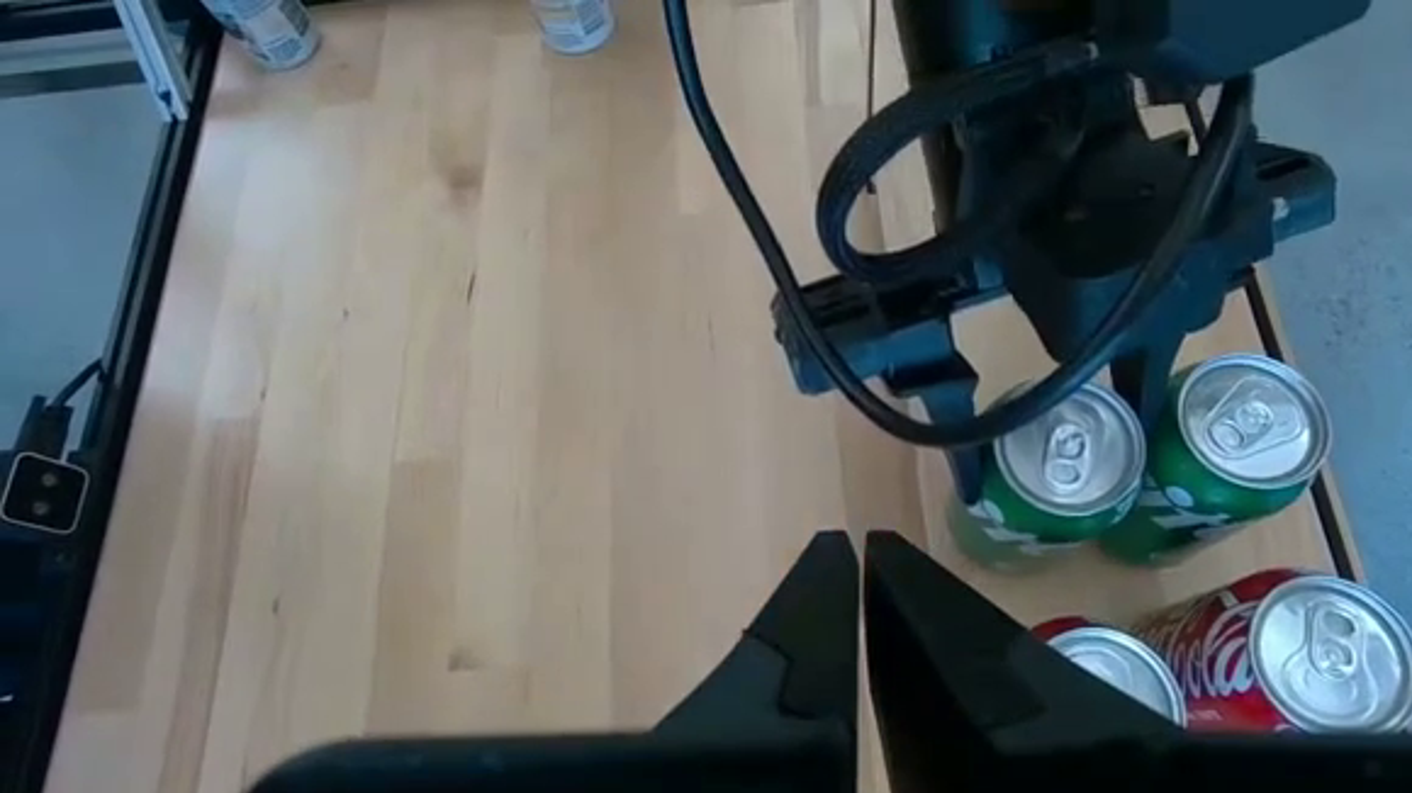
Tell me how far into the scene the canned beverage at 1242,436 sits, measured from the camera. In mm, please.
290mm from the camera.
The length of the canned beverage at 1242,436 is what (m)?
About 0.083m.
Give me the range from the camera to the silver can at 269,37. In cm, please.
That's 60.2cm.
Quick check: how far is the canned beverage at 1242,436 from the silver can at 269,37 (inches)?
Best guess: 28.1in.
